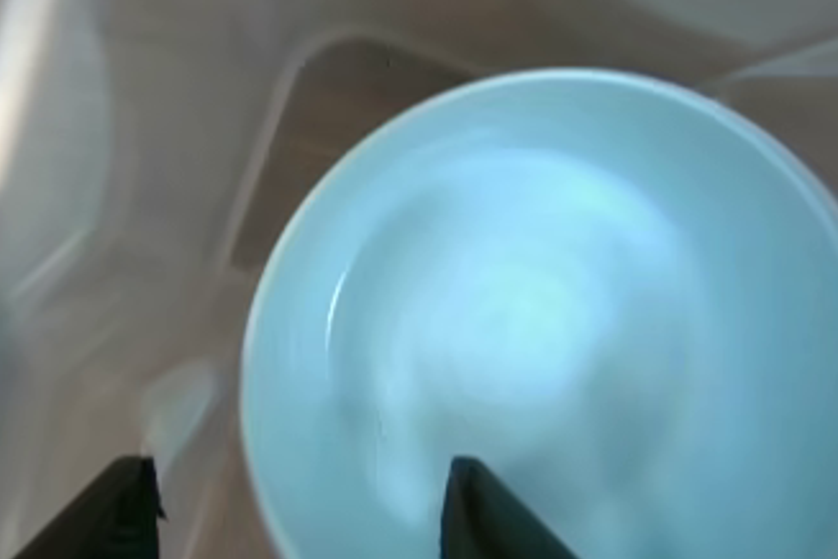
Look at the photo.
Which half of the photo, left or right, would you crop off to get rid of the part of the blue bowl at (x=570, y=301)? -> right
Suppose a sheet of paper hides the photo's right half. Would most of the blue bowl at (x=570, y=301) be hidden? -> yes
